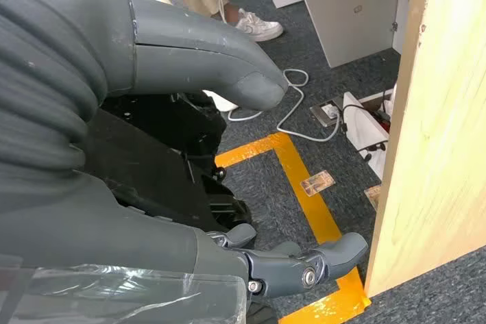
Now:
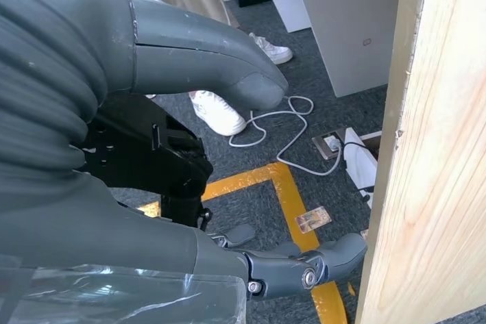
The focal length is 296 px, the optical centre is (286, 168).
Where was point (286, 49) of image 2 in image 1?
[277, 24]
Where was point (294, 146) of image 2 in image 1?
[293, 116]
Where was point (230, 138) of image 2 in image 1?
[229, 113]
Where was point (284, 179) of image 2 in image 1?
[286, 148]
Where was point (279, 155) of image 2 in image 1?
[279, 126]
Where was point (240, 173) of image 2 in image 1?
[242, 145]
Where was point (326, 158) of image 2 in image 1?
[325, 125]
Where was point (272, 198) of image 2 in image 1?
[276, 167]
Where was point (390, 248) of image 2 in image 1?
[407, 163]
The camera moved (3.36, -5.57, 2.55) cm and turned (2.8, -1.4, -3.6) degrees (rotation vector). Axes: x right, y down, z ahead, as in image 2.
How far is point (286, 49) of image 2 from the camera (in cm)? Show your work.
Same point in image 1: (277, 24)
Lens distortion: small
With the camera's turn undone = (277, 24) rotated by (-2.8, 1.4, 3.6) degrees = (293, 41)
Disparity in y = 41 - 49 = -8 px, too small to triangulate
Depth: about 158.6 cm
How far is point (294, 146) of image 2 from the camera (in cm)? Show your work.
Same point in image 1: (293, 116)
Lens distortion: small
With the camera's turn undone = (293, 116) rotated by (-2.8, 1.4, 3.6) degrees = (303, 132)
Disparity in y = 132 - 146 = -14 px
Pixels from centre = 132 - 168 = -36 px
Depth = (focal length * move down - pixels from centre * move ahead) / disparity = (296 * (-5.57) - (-36) * 2.55) / (-14) = (-1648.72 - (-91.8)) / (-14) = -1556.92 / (-14) = 111.2 cm
